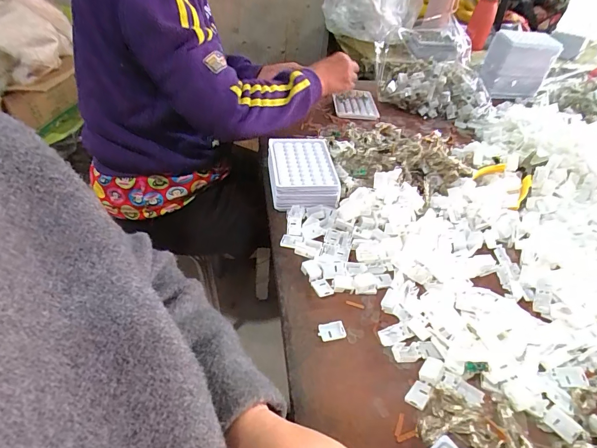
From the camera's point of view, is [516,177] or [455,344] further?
[516,177]

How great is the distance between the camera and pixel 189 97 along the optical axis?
596 mm

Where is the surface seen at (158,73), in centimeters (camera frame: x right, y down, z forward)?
(-22.1, -23.7, 58.0)

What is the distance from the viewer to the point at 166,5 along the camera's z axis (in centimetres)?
52.1

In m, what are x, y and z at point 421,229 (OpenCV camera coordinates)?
(0.172, 0.007, 0.516)

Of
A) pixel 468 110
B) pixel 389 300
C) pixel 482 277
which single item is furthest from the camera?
pixel 468 110

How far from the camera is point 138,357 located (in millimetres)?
212

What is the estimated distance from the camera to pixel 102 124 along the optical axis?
67.8cm

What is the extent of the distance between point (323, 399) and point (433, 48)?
1.116 metres

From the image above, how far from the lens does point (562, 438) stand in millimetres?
341

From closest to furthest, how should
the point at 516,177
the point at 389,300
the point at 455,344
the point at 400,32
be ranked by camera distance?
the point at 455,344, the point at 389,300, the point at 516,177, the point at 400,32

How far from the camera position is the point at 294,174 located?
1.806 ft

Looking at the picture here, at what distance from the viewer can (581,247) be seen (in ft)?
1.726

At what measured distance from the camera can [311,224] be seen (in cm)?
52.1

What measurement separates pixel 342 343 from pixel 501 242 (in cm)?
30.2

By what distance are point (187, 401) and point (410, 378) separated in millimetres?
248

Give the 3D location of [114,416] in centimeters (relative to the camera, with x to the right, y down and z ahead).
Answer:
(-10.0, 10.4, 20.1)

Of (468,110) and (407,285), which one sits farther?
(468,110)

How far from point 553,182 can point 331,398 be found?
0.534 meters

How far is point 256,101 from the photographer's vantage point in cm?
58.2

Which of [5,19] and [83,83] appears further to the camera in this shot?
[5,19]

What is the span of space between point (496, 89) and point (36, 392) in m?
1.184

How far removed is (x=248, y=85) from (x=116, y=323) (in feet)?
1.519
